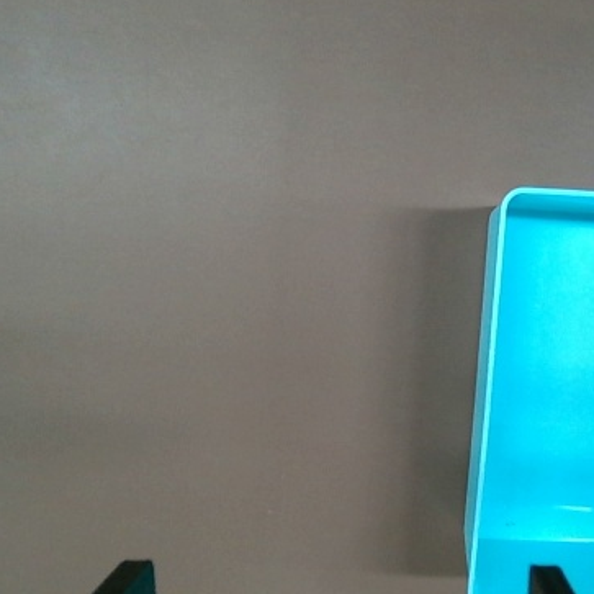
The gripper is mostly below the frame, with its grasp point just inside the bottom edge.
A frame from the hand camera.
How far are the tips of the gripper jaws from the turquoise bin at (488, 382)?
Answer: 30.4 centimetres
